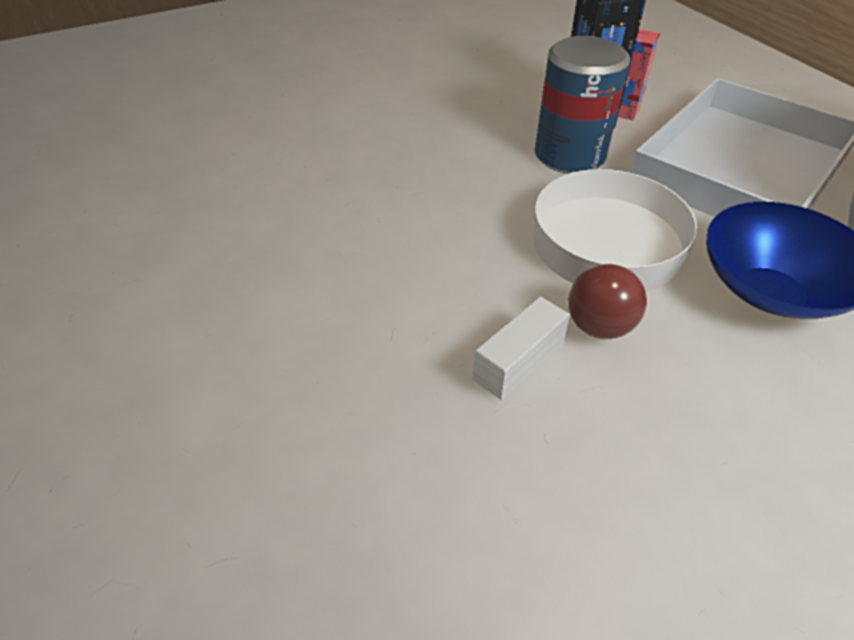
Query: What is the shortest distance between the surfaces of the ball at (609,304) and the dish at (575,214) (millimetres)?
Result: 9 mm
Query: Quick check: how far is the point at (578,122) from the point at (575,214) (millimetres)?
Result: 86 mm
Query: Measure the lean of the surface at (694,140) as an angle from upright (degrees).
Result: 90°
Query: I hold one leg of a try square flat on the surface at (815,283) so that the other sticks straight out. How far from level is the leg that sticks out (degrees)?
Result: 54°
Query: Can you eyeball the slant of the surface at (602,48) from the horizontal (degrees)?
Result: 0°
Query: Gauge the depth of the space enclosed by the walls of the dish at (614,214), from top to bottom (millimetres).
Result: 29 mm
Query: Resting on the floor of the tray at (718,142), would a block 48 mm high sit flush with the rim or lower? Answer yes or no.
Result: no
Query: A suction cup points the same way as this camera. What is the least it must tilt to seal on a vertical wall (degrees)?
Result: 47°
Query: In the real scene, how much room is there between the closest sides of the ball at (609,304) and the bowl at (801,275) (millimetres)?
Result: 62 mm
